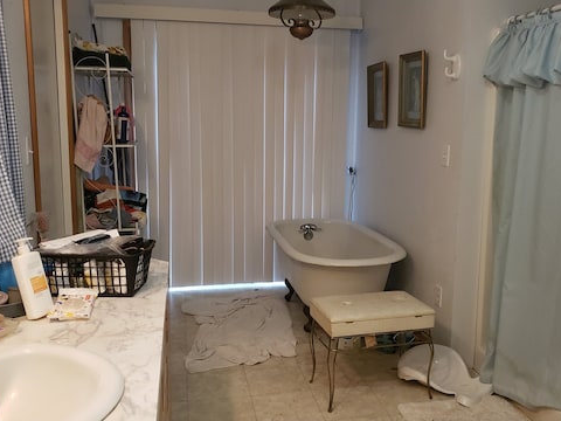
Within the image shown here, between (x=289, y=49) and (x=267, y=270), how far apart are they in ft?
5.98

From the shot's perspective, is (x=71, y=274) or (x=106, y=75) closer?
(x=71, y=274)

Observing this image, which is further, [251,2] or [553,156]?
[251,2]

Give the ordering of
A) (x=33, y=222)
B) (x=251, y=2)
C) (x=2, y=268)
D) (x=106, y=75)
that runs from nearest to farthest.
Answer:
(x=2, y=268)
(x=33, y=222)
(x=106, y=75)
(x=251, y=2)

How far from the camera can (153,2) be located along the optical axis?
173 inches

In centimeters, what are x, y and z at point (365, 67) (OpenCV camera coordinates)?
(68, -114, 458)

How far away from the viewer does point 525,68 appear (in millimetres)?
2586

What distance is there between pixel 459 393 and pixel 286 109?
2641 mm

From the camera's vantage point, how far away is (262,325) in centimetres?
395

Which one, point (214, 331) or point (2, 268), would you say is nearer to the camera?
point (2, 268)

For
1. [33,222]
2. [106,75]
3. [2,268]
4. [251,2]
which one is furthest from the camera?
[251,2]

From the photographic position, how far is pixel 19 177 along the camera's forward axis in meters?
2.08

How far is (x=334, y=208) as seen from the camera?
194 inches

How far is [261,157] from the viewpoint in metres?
4.71

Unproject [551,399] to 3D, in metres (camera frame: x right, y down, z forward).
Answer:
(1.23, 0.86, 2.57)

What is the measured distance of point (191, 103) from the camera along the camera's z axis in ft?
14.9

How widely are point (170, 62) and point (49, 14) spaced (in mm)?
1529

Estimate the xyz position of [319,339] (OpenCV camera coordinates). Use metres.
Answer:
(0.25, 0.83, 3.72)

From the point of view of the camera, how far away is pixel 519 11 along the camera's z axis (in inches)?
119

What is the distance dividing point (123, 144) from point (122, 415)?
3059 millimetres

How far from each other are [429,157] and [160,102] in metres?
2.14

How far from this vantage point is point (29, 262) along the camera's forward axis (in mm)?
1776

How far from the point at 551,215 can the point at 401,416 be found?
3.89ft
